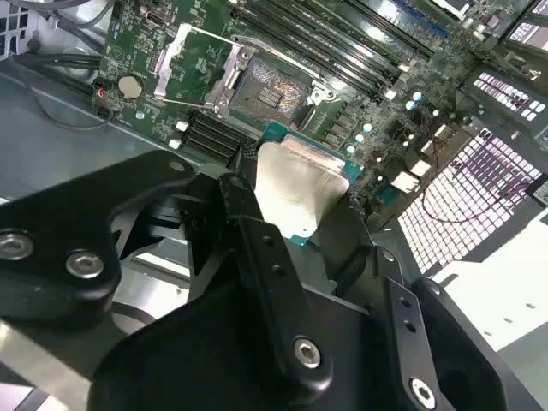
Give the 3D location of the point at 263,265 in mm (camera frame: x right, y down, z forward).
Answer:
(-2, 14, 77)

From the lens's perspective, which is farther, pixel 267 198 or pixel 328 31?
pixel 328 31

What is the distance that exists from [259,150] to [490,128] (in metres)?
0.23

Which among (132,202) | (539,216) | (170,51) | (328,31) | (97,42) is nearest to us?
(132,202)

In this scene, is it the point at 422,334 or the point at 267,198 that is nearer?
the point at 422,334

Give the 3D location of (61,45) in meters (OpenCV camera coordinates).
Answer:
(-0.189, -0.142, 0.301)

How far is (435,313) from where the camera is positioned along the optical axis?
101 millimetres

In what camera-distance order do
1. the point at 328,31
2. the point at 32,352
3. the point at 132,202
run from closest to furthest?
the point at 32,352 → the point at 132,202 → the point at 328,31

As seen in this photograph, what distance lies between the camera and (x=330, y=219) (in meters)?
0.15

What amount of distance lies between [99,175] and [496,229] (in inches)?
9.64

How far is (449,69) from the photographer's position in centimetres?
28.9

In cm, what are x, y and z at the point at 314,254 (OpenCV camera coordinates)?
(4.1, 4.9, 32.9)

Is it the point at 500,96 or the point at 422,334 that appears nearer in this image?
the point at 422,334

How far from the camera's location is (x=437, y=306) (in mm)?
101

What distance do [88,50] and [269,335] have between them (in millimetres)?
333

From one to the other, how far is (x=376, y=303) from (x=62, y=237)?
0.249 ft

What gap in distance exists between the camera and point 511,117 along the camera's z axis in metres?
0.23

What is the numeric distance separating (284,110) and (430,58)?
12.8cm

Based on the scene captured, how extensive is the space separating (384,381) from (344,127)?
277mm

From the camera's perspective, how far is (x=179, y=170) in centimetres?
10.1

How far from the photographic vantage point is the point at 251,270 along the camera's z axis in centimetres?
7.6

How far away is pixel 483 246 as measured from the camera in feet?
0.76

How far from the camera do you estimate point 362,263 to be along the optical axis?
0.12 meters
